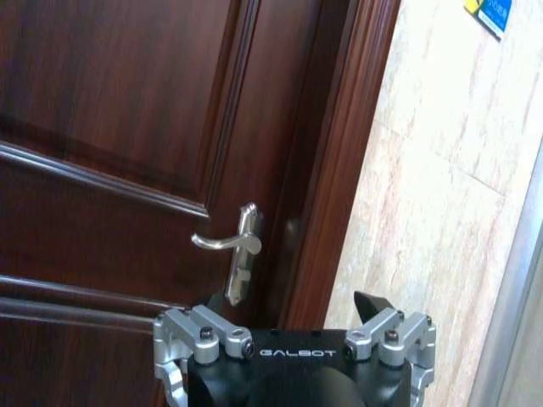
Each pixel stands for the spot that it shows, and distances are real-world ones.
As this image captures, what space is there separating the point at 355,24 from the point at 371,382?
1.346ft

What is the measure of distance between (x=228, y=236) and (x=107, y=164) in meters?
0.203

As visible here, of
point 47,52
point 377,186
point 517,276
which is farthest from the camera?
point 517,276

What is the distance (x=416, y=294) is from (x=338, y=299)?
17.8cm

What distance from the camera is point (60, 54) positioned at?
1.222ft

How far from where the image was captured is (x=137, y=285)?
438mm

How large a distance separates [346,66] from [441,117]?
222 millimetres

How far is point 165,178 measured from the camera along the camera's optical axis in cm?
43.9

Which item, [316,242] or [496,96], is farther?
[496,96]

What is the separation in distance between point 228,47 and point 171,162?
16.8cm

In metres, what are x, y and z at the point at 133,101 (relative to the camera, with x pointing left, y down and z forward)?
(0.209, -0.117, 0.410)

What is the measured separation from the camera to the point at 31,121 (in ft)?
1.215

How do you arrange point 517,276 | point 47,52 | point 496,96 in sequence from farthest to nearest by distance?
point 517,276, point 496,96, point 47,52

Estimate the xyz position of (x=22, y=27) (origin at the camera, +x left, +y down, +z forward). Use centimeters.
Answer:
(32.2, -17.1, 35.6)

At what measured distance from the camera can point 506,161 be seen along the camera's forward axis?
593 millimetres

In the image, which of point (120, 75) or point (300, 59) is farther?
point (300, 59)

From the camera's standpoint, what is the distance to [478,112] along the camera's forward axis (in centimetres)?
54.1

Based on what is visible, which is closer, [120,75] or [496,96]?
[120,75]

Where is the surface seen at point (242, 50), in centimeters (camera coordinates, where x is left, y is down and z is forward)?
(5.3, -19.4, 45.8)

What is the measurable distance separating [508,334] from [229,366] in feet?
2.464

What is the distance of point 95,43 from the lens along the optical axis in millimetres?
385

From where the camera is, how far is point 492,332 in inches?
24.90

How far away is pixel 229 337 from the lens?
0.402 feet
